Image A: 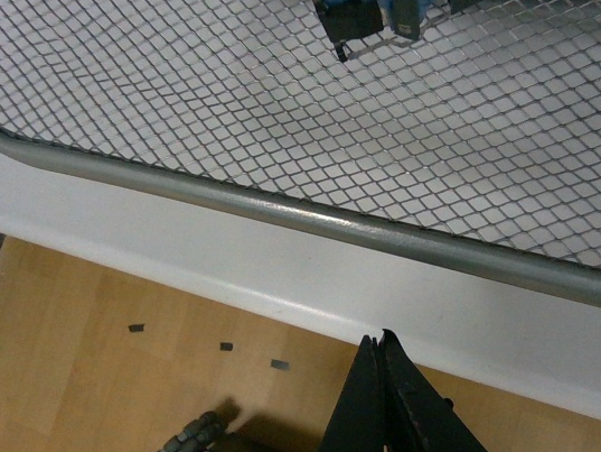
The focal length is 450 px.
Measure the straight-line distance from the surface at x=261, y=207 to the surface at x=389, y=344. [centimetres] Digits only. 5.1
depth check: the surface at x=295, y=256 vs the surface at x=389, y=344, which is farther surface at x=295, y=256
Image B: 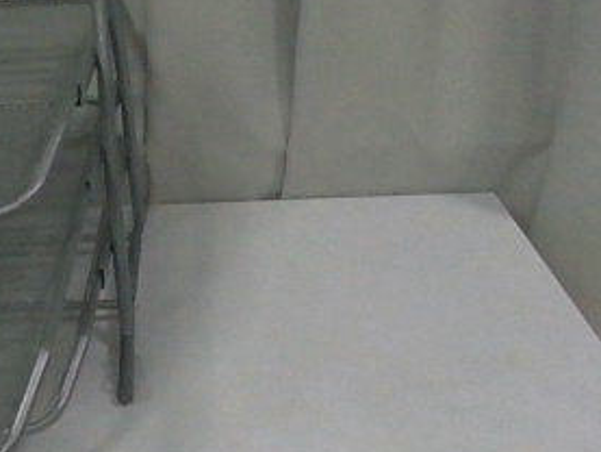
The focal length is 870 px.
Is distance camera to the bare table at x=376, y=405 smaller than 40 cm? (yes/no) no
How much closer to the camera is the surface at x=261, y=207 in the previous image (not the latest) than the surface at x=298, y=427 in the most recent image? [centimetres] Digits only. 38.5
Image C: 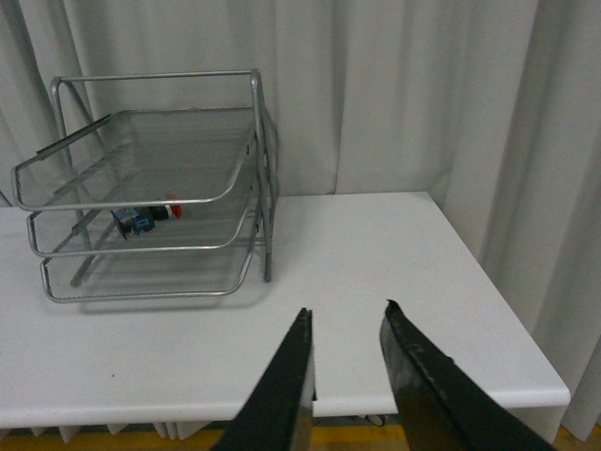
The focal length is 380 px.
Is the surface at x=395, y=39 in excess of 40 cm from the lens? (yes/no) yes
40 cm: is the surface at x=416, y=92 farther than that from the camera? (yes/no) yes
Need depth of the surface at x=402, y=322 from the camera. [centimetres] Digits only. 9.1
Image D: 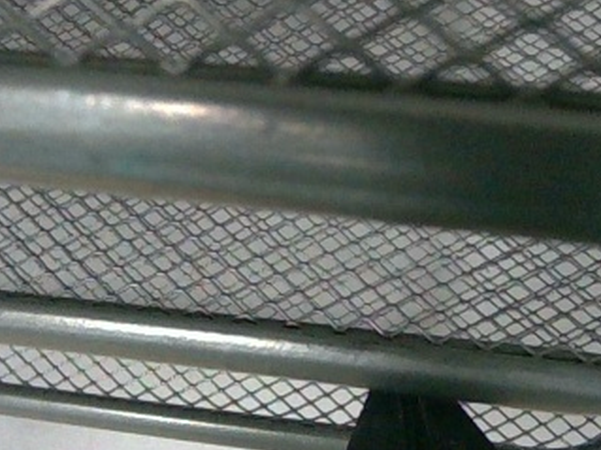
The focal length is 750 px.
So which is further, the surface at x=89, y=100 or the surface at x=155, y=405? surface at x=155, y=405
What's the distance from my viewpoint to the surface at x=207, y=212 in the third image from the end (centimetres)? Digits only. 73.9
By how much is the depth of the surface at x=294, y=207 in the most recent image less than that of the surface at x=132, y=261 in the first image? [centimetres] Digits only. 14.4
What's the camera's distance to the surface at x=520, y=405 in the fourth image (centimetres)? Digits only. 8.6
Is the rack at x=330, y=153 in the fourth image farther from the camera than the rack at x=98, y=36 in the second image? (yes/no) no
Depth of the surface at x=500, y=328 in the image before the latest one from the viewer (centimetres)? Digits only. 44.6
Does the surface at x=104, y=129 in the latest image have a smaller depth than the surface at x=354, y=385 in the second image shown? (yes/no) yes
